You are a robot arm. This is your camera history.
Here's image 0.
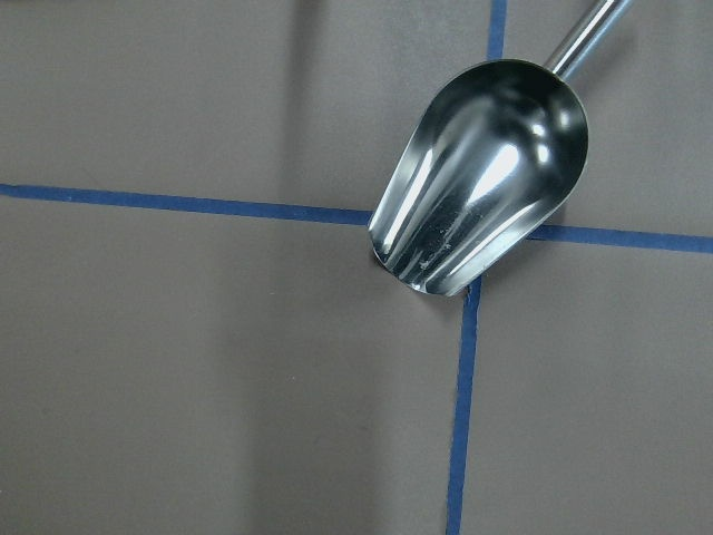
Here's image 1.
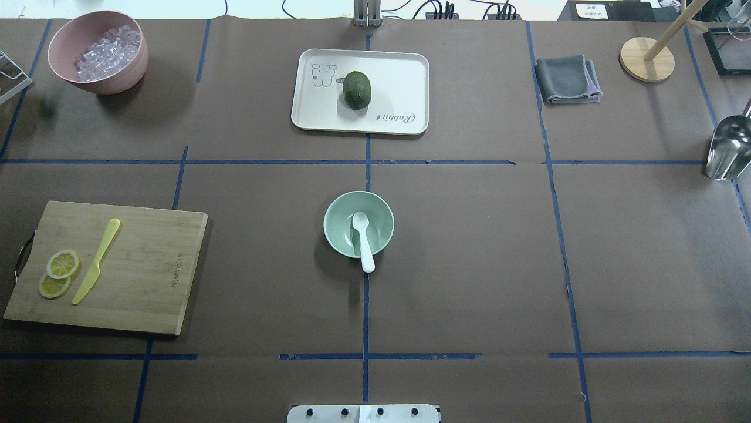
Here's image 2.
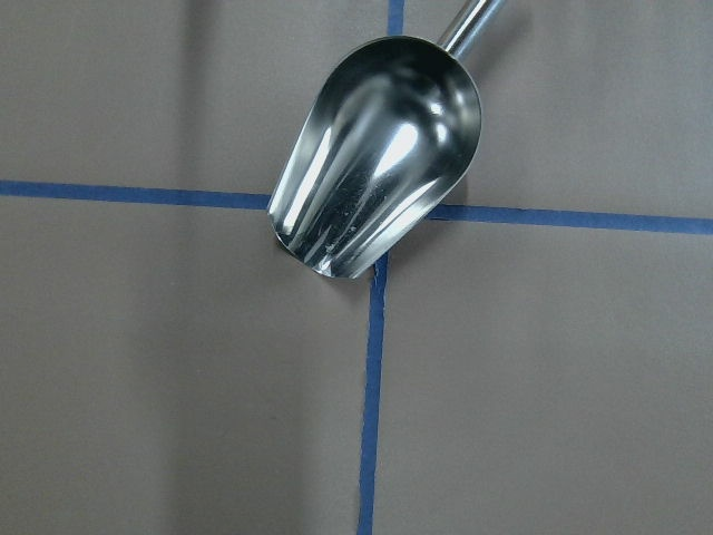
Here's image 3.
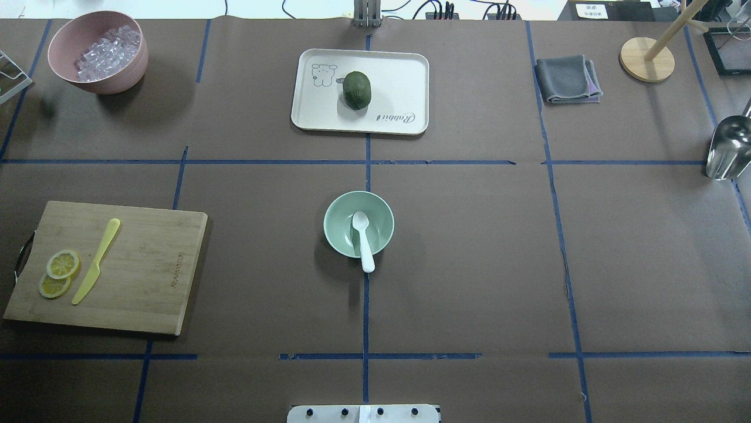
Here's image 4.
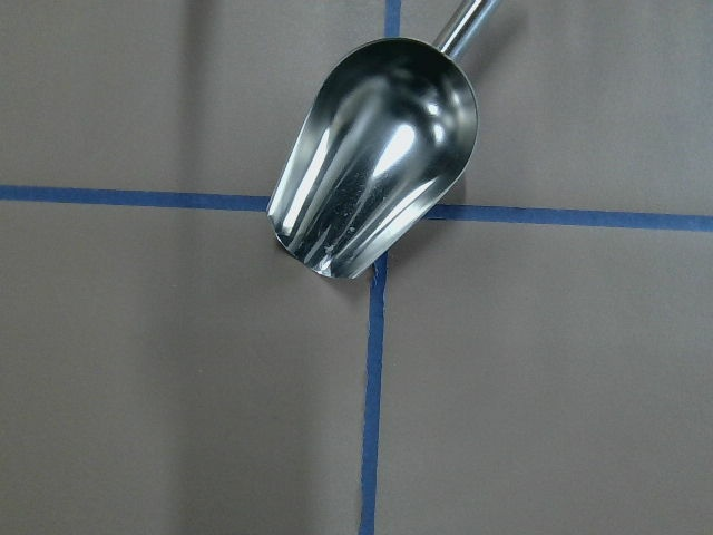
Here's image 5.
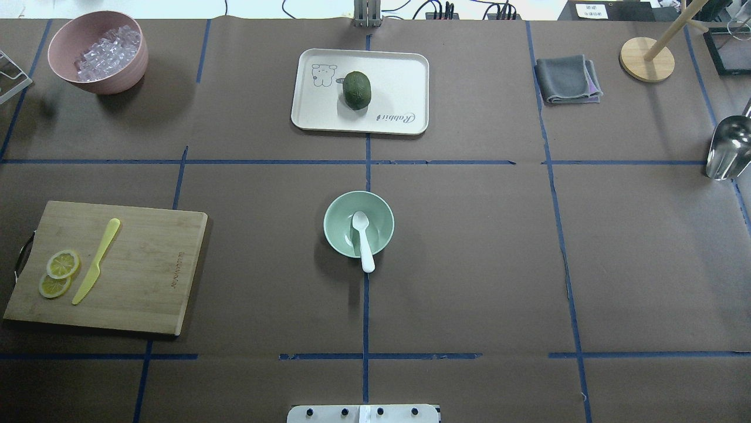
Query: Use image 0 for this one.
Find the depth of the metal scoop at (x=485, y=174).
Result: 31.7 cm.
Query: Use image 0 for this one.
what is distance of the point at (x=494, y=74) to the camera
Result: 30.2 cm.
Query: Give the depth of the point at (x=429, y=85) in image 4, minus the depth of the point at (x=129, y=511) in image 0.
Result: -4.9 cm.
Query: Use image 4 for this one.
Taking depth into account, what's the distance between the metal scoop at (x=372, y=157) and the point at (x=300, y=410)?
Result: 16.8 cm.
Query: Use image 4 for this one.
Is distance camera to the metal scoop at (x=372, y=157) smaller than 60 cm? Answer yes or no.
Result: Yes.
